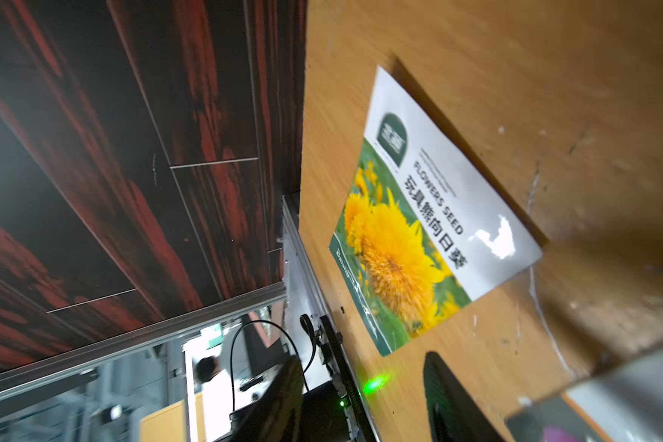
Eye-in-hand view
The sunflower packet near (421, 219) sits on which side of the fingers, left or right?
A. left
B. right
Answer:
B
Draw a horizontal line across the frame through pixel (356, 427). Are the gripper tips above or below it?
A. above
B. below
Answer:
A
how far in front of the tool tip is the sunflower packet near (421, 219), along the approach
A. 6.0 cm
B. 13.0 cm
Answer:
A
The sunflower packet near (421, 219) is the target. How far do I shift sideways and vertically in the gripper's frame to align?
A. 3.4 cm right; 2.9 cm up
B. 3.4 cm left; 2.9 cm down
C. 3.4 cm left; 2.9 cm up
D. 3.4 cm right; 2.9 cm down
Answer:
A
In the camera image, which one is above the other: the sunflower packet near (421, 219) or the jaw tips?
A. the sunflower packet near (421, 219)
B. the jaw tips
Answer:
A
